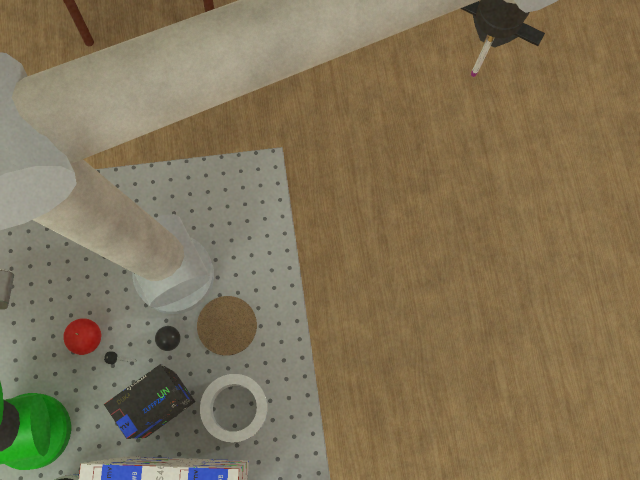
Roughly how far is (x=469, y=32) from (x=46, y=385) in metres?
1.689

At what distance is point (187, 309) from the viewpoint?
1257mm

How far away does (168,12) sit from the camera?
7.452 feet

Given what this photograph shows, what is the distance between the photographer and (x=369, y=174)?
216.8 centimetres

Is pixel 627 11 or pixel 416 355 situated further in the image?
pixel 627 11

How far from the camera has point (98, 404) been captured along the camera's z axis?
122.9 centimetres

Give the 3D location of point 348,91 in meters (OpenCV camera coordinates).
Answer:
(0.087, -0.456, 2.234)

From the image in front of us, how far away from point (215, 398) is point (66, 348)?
0.888 ft

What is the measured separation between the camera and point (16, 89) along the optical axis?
598mm

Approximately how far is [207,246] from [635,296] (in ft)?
4.549

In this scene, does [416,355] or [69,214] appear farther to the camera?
[416,355]

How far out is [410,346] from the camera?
6.703 feet

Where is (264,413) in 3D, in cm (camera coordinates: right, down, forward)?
(-9.1, 28.4, 119.2)

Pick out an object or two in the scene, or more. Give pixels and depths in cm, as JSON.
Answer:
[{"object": "box", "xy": [149, 403], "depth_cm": 107.8}, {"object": "ball", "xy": [167, 338], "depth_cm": 122.1}]

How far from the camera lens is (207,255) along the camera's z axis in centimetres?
127.0

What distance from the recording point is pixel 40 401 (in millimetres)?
1109

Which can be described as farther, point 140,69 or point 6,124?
point 140,69

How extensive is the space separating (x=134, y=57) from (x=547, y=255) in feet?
5.694
